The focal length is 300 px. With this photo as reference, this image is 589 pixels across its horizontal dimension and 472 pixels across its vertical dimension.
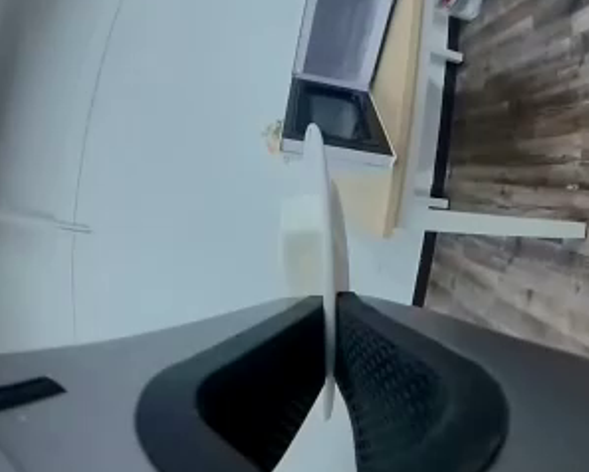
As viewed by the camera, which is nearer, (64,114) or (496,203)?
(496,203)

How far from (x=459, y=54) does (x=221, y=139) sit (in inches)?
58.80

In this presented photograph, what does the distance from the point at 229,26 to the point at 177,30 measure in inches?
11.75

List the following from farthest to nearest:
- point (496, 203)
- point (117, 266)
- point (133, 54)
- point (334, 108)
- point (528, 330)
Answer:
point (117, 266)
point (133, 54)
point (496, 203)
point (528, 330)
point (334, 108)

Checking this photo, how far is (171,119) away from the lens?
58.59 inches

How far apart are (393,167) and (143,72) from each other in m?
1.525

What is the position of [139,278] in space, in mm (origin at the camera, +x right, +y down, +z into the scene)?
(-870, 269, 1685)

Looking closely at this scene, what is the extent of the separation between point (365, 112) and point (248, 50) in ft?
3.580

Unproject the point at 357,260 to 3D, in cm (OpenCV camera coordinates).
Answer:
(35.7, 14.8, 172.1)

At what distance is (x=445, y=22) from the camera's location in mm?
1416

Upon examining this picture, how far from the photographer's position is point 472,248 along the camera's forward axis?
1.349 meters

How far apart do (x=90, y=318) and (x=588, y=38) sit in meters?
2.794

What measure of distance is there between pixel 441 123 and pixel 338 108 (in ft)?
3.857

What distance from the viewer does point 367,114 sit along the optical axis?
687mm

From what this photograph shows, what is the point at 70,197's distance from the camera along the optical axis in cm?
156.6

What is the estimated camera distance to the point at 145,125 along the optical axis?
4.890 feet

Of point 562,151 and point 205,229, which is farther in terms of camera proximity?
point 205,229

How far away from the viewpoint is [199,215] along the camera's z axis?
1.615 meters

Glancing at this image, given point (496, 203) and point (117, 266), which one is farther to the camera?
point (117, 266)

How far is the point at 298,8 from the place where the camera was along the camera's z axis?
1363 mm

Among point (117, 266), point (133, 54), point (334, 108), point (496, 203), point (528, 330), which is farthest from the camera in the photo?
point (117, 266)

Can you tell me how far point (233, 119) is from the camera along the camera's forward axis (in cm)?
150.4

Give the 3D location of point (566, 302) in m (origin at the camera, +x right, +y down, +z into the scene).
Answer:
(0.890, 0.287, 0.807)
